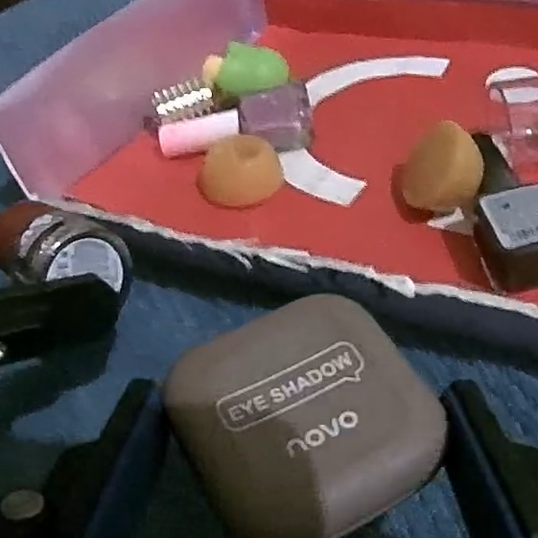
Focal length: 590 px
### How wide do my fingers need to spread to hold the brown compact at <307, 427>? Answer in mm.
I'd say 46 millimeters.

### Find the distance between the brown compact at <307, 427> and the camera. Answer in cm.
Maybe 10.4 centimeters.

